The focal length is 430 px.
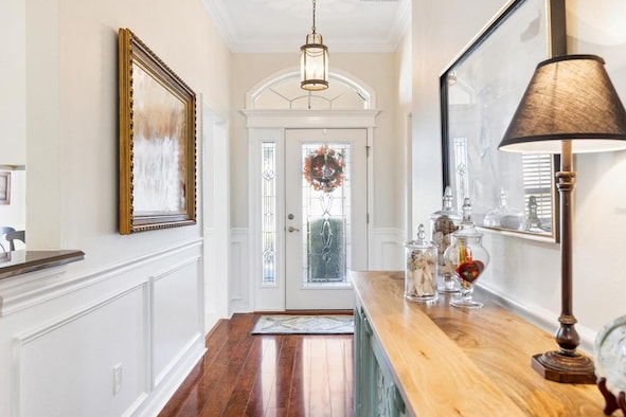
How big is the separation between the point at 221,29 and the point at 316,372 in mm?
3234

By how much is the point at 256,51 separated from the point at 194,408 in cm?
363

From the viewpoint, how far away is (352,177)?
479 cm

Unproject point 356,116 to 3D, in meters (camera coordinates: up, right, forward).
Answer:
(1.01, 0.48, 4.71)

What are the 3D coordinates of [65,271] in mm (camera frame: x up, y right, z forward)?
(-240, -944, 1626)

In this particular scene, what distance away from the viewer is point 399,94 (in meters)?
4.45

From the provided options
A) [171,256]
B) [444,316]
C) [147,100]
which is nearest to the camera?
[444,316]

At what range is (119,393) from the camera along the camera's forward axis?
2083 mm

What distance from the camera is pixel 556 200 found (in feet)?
3.70

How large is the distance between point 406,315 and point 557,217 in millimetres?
503

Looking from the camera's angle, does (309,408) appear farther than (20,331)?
Yes

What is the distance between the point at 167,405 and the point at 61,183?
1.62 m

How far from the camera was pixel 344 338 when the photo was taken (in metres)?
3.88

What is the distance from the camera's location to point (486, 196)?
5.24 ft

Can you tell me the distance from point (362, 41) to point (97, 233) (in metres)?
3.65

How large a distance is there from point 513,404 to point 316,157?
4.15 m

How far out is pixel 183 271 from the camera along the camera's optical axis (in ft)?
10.1

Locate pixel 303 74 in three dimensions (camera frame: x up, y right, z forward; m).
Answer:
(1.12, -0.08, 3.56)

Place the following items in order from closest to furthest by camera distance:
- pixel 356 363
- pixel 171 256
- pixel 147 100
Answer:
pixel 356 363
pixel 147 100
pixel 171 256

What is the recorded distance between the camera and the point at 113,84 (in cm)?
204

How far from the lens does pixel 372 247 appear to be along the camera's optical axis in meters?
4.76

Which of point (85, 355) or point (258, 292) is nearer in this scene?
point (85, 355)

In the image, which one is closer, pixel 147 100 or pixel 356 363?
pixel 356 363
